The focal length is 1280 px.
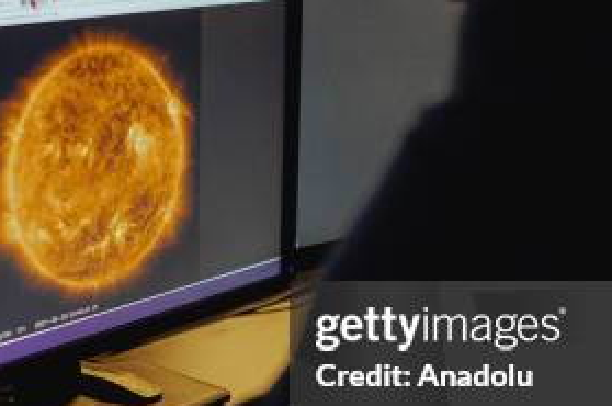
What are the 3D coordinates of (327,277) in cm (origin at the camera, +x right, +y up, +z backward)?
(1, -4, -62)

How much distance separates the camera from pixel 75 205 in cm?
107

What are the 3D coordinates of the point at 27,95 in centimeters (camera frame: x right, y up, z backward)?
(-22, 9, -100)

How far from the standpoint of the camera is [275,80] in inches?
48.7

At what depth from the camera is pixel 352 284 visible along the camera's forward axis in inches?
23.7

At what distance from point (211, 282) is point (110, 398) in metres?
0.15

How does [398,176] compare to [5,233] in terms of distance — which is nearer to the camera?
[398,176]

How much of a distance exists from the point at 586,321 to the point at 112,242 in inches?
21.2

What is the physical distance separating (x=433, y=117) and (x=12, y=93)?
512mm

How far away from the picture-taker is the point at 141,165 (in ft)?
3.67

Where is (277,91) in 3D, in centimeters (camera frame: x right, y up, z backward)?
(-3, 11, -124)

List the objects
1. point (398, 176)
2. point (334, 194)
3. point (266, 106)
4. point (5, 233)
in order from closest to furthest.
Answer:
point (398, 176), point (5, 233), point (266, 106), point (334, 194)

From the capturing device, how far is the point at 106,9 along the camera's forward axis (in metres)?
1.06

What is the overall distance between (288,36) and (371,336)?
0.64 m

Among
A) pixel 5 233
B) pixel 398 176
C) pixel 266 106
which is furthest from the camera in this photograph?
pixel 266 106

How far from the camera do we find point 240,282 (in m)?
1.26

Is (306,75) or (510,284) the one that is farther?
(306,75)

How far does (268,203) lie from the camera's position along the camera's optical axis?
4.15ft

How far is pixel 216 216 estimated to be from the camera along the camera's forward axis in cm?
121

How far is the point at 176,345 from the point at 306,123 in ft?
0.93

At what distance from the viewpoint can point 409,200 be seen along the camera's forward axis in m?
0.56

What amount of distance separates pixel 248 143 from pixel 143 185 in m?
0.14

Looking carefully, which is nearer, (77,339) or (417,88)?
(77,339)
